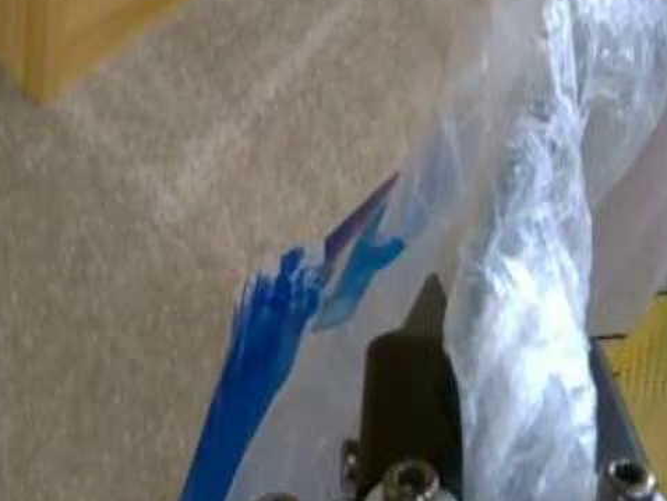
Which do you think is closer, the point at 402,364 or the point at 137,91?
the point at 402,364

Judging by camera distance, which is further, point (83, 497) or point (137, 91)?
point (137, 91)

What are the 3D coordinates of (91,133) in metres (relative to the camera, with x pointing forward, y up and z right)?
(0.587, 0.070, -0.195)

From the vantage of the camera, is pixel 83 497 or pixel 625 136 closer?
pixel 625 136

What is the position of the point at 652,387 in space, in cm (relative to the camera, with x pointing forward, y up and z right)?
(19.4, -3.1, 9.6)

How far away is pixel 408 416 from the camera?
0.362 feet

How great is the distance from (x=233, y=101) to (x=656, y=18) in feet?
1.803

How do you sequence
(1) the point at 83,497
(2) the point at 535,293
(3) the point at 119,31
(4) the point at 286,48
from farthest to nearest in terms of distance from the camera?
(4) the point at 286,48
(3) the point at 119,31
(1) the point at 83,497
(2) the point at 535,293

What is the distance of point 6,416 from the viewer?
1.514 feet

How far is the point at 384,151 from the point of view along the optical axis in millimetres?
721

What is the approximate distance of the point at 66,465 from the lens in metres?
0.461

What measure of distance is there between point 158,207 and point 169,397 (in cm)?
12.9

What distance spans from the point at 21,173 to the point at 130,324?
122mm

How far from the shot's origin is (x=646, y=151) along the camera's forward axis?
16.3 cm

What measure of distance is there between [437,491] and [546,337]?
0.024 m

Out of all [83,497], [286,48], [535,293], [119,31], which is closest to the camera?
[535,293]

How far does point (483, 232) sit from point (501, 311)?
1.3 centimetres

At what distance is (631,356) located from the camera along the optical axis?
194 millimetres

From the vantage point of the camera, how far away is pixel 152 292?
0.542 m

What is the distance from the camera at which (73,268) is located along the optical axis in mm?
526

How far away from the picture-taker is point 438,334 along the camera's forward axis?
120mm

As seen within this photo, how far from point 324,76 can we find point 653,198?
1.914 ft

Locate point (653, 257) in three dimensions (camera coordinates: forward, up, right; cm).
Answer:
(17.9, -0.1, 8.8)
